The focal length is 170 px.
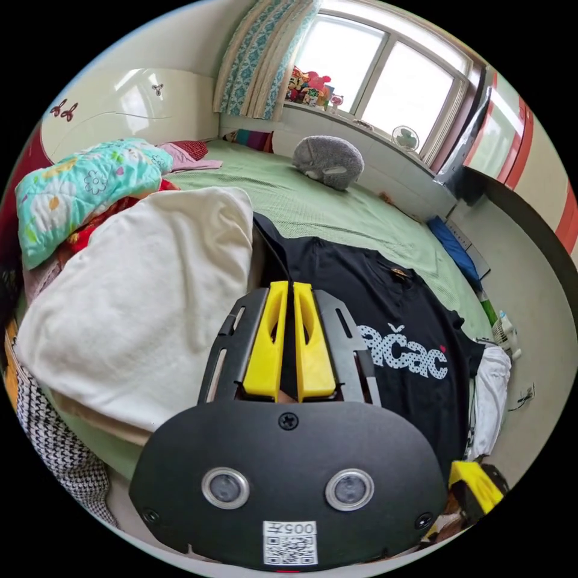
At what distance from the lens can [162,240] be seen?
0.174 m

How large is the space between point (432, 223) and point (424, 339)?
5.110 feet

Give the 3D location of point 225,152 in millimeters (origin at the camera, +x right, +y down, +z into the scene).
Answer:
(-447, -953, 858)

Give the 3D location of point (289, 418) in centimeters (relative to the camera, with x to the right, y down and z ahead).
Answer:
(-0.1, 4.4, 4.9)

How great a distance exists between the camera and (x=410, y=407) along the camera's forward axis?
23.7 centimetres

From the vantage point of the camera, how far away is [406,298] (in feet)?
1.382

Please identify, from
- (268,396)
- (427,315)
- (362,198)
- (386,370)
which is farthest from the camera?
(362,198)

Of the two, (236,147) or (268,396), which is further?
(236,147)

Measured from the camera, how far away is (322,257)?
1.322ft

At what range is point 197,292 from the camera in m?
0.172

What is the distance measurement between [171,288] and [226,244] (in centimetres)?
8.5

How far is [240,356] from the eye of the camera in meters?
0.073

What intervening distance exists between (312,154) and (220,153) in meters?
0.598

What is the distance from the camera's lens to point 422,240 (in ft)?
2.893

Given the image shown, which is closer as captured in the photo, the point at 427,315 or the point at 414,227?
the point at 427,315

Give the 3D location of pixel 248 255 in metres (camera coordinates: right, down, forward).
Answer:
(-0.057, -0.050, 0.217)

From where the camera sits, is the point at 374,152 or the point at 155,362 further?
the point at 374,152

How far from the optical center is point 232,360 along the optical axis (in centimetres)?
7.1

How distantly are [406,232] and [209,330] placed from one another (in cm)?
111.4

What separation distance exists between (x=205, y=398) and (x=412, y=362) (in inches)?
16.14

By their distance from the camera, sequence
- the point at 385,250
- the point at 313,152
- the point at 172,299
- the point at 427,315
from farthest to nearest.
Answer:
the point at 313,152 > the point at 385,250 > the point at 427,315 > the point at 172,299

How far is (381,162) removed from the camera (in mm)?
1038

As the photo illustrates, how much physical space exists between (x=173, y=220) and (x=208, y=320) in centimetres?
15.2
